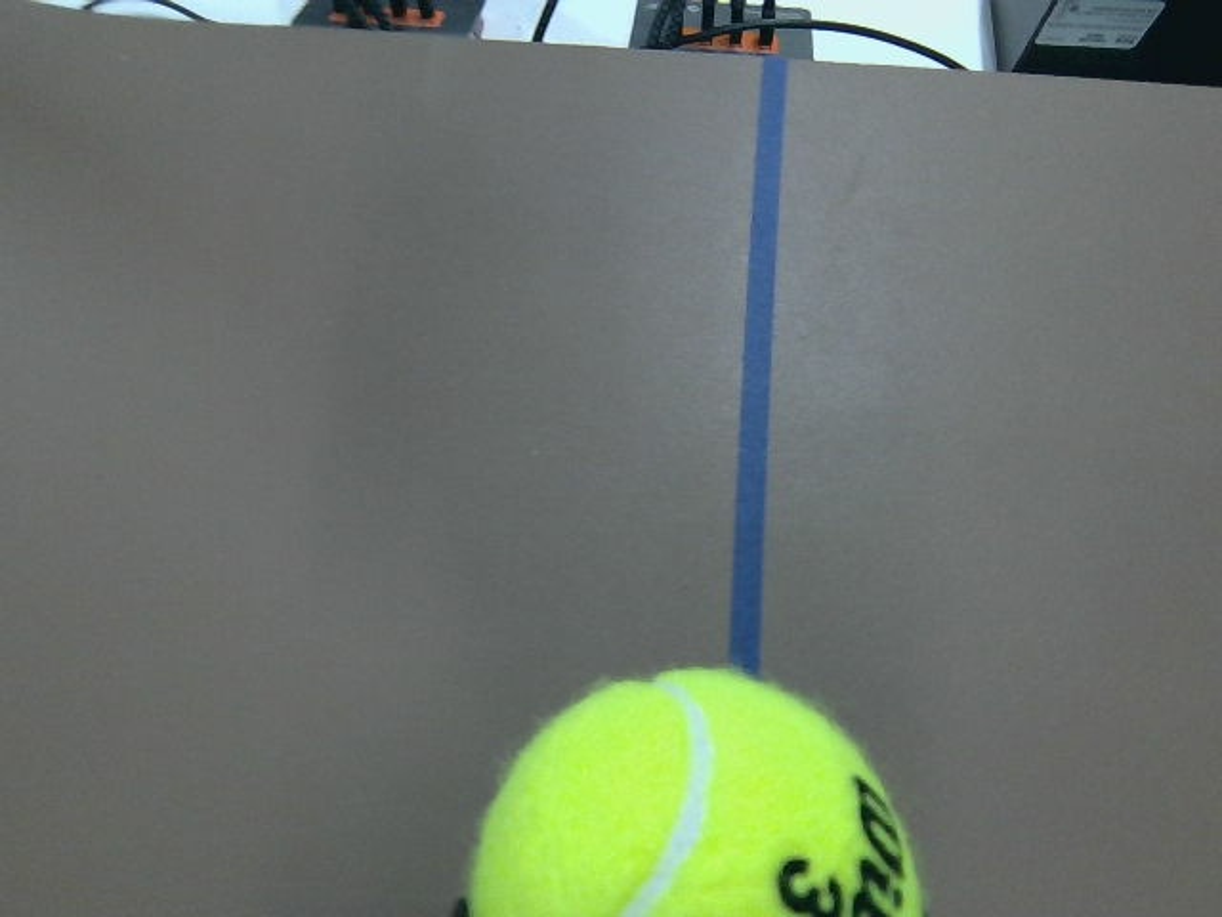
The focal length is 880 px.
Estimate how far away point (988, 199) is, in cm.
33.4
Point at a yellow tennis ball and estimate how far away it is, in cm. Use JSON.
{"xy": [694, 791], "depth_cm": 11.8}
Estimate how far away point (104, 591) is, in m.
0.297
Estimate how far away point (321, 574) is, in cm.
29.7
